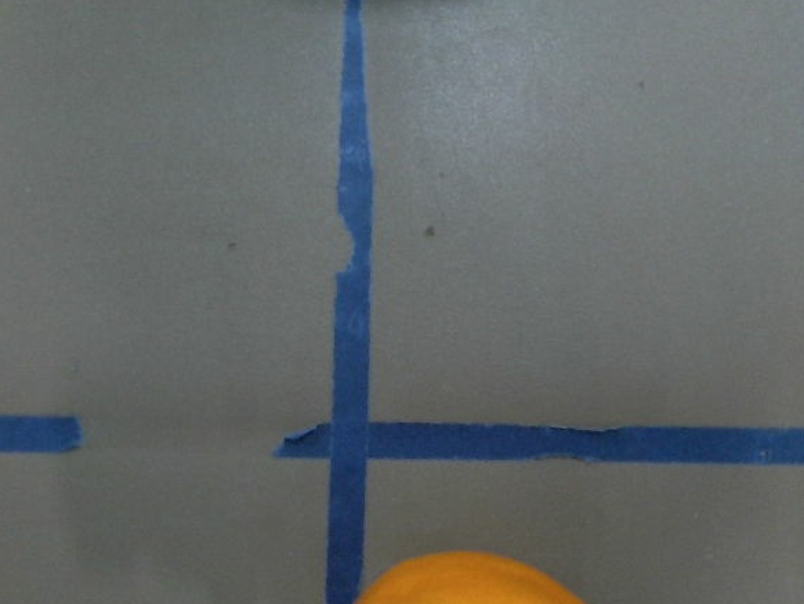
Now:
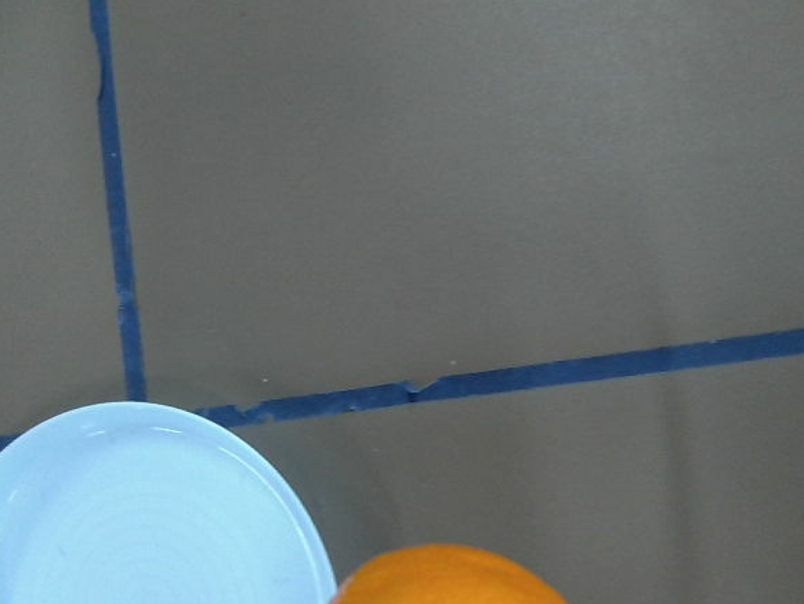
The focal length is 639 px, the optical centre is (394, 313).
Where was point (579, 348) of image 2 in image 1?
out of view
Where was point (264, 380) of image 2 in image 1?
out of view
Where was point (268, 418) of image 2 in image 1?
out of view
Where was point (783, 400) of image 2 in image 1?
out of view
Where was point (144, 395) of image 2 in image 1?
out of view
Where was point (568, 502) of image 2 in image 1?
out of view
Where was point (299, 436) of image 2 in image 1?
out of view
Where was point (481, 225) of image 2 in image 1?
out of view
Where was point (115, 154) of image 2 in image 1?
out of view
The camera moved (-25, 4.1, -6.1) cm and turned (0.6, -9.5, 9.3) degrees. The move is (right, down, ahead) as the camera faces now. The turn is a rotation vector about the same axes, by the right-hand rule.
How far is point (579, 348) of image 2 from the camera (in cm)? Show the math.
In image 1: out of view, so can't triangulate
Depth ≈ 26.4 cm
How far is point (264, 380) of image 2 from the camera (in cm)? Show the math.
In image 1: out of view, so can't triangulate
Depth ≈ 28.5 cm
